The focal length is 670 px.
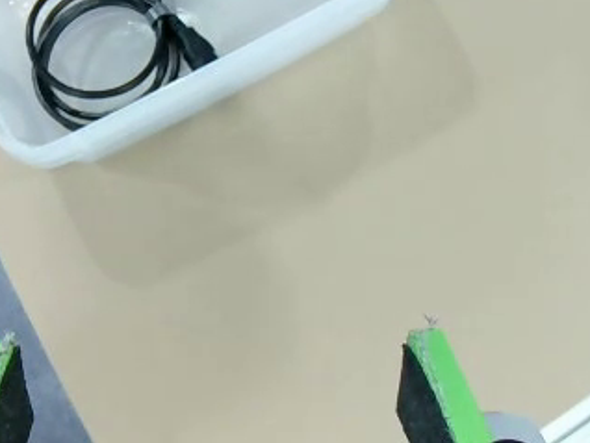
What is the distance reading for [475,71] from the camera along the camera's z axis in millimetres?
526

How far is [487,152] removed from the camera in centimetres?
52.0

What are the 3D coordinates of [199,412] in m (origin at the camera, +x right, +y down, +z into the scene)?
(-0.072, 0.149, 0.505)

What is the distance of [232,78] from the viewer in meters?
0.46

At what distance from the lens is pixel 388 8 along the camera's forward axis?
1.750 feet

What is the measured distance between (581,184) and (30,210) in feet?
1.48

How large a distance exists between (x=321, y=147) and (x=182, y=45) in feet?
0.44

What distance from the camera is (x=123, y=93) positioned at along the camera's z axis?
1.672 ft

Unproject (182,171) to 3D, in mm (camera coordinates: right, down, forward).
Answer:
(-88, -39, 523)

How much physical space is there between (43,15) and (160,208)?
0.20 metres

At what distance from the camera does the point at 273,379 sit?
50.7cm

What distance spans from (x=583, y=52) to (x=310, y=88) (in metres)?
0.24

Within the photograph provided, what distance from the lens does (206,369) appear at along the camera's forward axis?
0.51 m

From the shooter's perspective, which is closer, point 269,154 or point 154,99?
point 154,99

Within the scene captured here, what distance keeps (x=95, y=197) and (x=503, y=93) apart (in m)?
0.34

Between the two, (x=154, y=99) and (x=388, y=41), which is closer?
(x=154, y=99)

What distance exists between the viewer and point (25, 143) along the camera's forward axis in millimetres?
419

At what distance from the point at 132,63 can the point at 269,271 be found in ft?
0.66

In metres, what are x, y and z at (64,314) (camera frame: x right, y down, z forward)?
(-0.183, 0.076, 0.514)

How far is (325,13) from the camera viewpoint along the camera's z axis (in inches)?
16.51
